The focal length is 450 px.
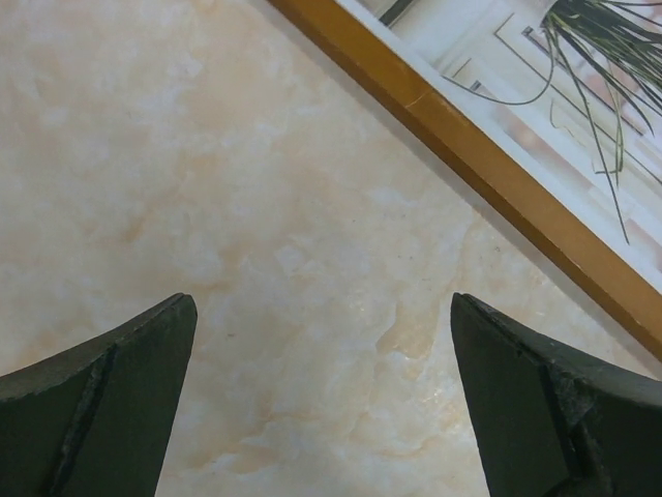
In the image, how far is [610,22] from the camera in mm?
260

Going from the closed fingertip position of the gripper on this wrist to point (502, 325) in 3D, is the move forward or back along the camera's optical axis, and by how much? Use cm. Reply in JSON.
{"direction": "back", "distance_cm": 3.4}

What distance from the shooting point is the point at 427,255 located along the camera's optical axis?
0.839 ft

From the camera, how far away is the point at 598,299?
0.250 metres

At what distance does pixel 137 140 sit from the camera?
26.0 cm

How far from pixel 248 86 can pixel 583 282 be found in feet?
0.721

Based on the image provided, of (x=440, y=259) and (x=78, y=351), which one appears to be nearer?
(x=78, y=351)

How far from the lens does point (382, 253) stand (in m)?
0.256

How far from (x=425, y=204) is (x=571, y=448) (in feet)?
0.620

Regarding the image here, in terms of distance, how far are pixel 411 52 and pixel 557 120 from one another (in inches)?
3.59

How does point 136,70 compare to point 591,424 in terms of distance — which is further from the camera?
point 136,70

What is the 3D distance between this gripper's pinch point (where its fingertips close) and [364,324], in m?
0.108

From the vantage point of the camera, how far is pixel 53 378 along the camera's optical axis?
0.080 meters

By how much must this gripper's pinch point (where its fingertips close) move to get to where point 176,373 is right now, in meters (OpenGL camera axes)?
(-0.043, -0.018, 0.017)

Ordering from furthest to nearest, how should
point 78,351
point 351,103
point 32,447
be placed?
point 351,103, point 78,351, point 32,447

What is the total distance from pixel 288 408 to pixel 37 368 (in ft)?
0.575

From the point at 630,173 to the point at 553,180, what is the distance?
0.045m

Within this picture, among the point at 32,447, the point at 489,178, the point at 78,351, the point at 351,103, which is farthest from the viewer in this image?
the point at 351,103

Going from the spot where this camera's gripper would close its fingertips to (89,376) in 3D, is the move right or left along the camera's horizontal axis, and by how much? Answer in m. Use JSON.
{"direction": "left", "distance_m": 0.043}

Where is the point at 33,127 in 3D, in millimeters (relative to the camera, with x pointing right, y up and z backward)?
(-177, 72, -259)

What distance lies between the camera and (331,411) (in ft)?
0.812

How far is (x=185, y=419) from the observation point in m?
0.246

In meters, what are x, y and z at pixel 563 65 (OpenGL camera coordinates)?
(0.133, 0.105, -0.257)

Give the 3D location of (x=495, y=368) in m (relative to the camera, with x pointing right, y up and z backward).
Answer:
(0.042, -0.030, -0.113)

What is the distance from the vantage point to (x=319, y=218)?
0.257m

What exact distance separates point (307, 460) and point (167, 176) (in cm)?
17.9

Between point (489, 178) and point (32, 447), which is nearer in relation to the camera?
point (32, 447)
